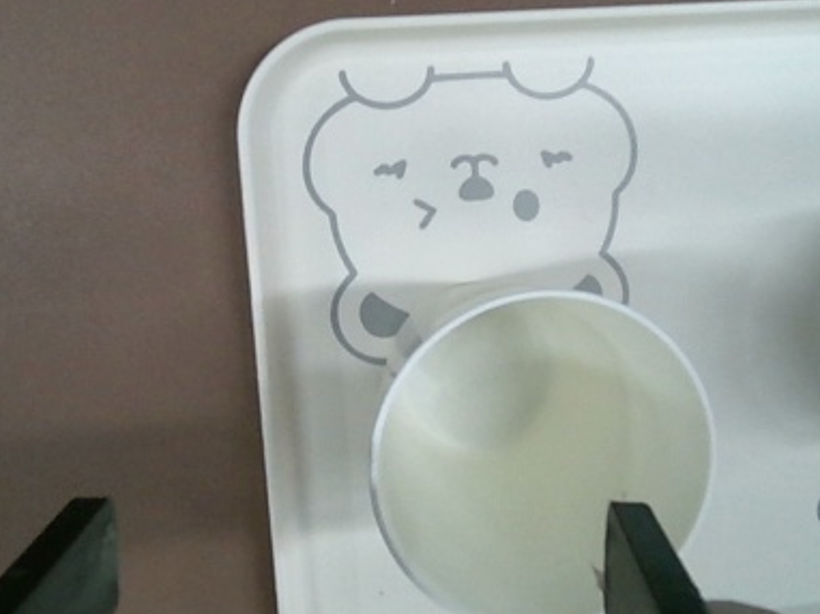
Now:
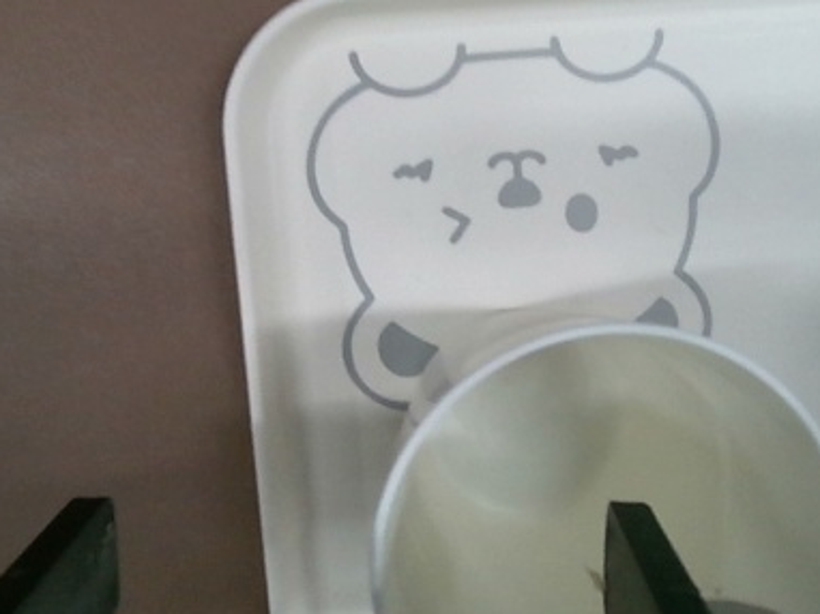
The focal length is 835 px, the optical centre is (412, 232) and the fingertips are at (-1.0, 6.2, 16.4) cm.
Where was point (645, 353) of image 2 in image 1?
[573, 315]
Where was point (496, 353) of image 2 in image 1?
[458, 315]
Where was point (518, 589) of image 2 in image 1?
[472, 505]
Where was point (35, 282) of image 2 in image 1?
[72, 258]
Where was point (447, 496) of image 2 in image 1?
[417, 435]
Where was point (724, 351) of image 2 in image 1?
[637, 316]
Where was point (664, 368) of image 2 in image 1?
[588, 328]
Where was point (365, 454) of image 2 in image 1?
[349, 399]
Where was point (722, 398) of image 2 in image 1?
[633, 354]
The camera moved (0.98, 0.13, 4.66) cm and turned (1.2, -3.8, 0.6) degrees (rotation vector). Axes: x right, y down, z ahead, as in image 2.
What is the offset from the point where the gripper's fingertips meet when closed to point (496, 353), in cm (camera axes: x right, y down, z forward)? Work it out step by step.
Same point in image 1: (458, 315)
Lens distortion: small
Without the rotation = (458, 315) rotated by (-1.2, 3.8, -0.6) degrees = (515, 332)
Disparity in y = 332 − 353 = -21 px
Pixels from centre = 332 − 232 = 100 px
Depth = (focal length × move down − pixels from centre × move ahead) ÷ disparity = (835 × 0.13 − 100 × 4.66) ÷ (-21) = (108.55 − 466) ÷ (-21) = -357.45 ÷ (-21) = 17.0 cm
Right of the camera = (x − centre x) × depth ÷ focal length = (496 − 412) × 17.0 ÷ 835 = 1.7 cm
Down from the camera = (y − centre y) × depth ÷ focal length = (353 − 232) × 17.0 ÷ 835 = 2.5 cm
Offset = (right, down, depth) − fingertips = (1.7, 2.5, 17.0) − (-1.0, 6.2, 16.4) = (2.7, -3.7, 0.6) cm
Between the fingers? no
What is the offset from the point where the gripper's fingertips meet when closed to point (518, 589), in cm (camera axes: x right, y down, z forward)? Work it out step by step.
Same point in image 1: (472, 505)
Lens distortion: small
Without the rotation = (472, 505) rotated by (-1.2, 3.8, -0.6) degrees = (532, 526)
Disparity in y = 526 − 589 = -63 px
Pixels from centre = 526 − 232 = 294 px
Depth = (focal length × move down − pixels from centre × move ahead) ÷ disparity = (835 × 0.13 − 294 × 4.66) ÷ (-63) = (108.55 − 1370.04) ÷ (-63) = -1261.49 ÷ (-63) = 20.0 cm
Right of the camera = (x − centre x) × depth ÷ focal length = (518 − 412) × 20.0 ÷ 835 = 2.5 cm
Down from the camera = (y − centre y) × depth ÷ focal length = (589 − 232) × 20.0 ÷ 835 = 8.6 cm
Offset = (right, down, depth) − fingertips = (2.5, 8.6, 20.0) − (-1.0, 6.2, 16.4) = (3.5, 2.4, 3.6) cm
Between the fingers? no
